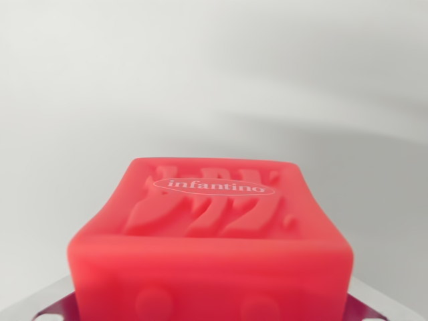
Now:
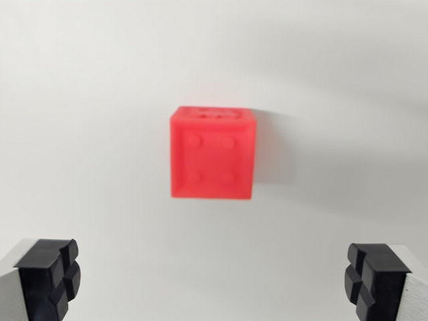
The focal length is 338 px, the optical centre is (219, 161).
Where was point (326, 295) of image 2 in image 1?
out of view
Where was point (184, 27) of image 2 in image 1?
[182, 19]
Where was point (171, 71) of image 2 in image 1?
[166, 72]
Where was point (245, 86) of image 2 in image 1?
[255, 90]
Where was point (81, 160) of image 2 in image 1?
[61, 178]
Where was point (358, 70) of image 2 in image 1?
[392, 70]
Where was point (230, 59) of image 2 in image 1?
[237, 58]
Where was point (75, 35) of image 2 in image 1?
[50, 29]
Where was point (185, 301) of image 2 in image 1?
out of view
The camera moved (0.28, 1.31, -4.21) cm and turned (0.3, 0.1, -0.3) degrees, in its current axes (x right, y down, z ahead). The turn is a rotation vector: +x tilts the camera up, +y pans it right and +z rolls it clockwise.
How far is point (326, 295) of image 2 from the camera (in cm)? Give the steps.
Match in image 1: out of view, so can't triangulate
Estimated depth ≈ 30.2 cm
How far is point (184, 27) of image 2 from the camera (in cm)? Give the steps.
Match in image 1: (182, 19)
Lens distortion: small
Corrected for the turn = (182, 19) rotated by (-0.3, -0.1, 0.3) degrees = (182, 21)
Parallax in y = 21 − 27 = -6 px, too small to triangulate
Estimated depth ≈ 23.8 cm
